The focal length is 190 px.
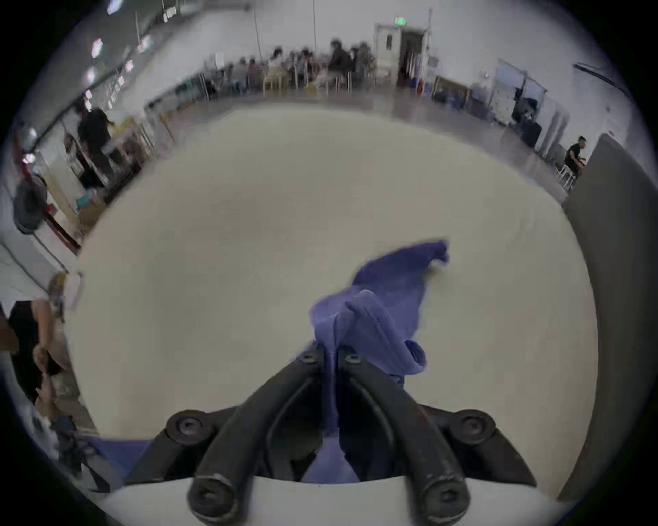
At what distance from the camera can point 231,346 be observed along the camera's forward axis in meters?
0.26

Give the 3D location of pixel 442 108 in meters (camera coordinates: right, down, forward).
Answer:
(2.758, -3.782, 3.198)

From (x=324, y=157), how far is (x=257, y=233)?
331 mm

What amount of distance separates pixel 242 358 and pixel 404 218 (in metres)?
0.39

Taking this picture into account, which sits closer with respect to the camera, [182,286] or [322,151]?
[182,286]

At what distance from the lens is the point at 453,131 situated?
230.1 cm

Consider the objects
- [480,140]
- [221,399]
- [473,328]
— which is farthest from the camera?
[480,140]

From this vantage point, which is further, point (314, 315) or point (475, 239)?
point (475, 239)

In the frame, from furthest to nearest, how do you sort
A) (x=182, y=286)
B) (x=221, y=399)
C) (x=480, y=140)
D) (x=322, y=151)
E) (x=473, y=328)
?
(x=480, y=140) > (x=322, y=151) > (x=182, y=286) > (x=473, y=328) > (x=221, y=399)

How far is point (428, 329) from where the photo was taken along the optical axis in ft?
0.83

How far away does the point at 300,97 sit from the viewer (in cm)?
356.3

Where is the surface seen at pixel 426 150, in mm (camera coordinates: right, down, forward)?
(353, -409, 570)

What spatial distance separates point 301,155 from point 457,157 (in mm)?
570

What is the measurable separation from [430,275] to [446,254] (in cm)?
7.0

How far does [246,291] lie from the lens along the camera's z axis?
0.31 m

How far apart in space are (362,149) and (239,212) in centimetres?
42.9

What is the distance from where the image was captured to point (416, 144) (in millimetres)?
596

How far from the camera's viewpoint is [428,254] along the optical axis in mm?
316

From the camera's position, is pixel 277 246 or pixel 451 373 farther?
pixel 277 246

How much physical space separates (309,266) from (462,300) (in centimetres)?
27.2

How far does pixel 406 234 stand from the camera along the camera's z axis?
0.36 m

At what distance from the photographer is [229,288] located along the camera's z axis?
12.32 inches

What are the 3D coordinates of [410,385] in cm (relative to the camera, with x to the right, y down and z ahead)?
(11.2, 16.9, 21.9)
